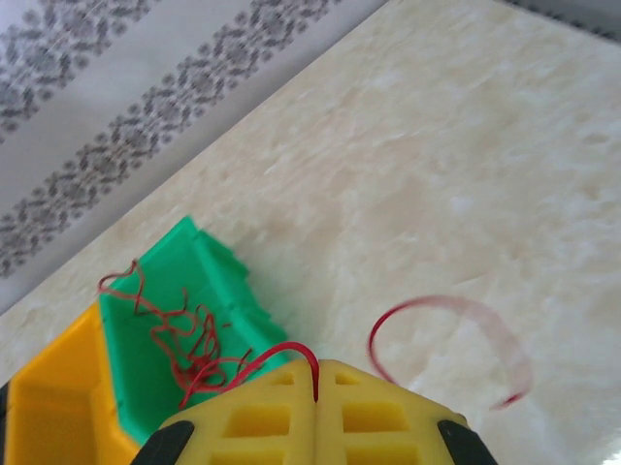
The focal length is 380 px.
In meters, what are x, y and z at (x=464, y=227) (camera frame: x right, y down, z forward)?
(0.124, -0.008, 0.306)

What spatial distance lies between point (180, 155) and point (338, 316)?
36.9cm

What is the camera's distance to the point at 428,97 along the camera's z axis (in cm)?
39.3

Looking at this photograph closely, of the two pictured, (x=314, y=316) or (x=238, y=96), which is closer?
(x=314, y=316)

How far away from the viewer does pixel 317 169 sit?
0.42 m

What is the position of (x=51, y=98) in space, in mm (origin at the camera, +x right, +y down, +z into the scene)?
(-308, -165, 450)

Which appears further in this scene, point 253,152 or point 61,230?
point 61,230

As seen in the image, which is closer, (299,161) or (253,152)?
(299,161)

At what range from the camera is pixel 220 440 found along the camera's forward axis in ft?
0.19

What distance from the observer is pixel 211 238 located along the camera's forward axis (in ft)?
1.15

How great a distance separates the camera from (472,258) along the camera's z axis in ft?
0.95

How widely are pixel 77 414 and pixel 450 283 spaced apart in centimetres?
38.8

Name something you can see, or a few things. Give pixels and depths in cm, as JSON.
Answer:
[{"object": "green bin", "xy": [218, 292], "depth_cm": 29.2}]

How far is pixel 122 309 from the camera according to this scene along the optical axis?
36.2 cm

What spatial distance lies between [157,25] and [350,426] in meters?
0.50

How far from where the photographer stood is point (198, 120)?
0.53 metres

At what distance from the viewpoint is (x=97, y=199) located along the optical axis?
1.817 feet
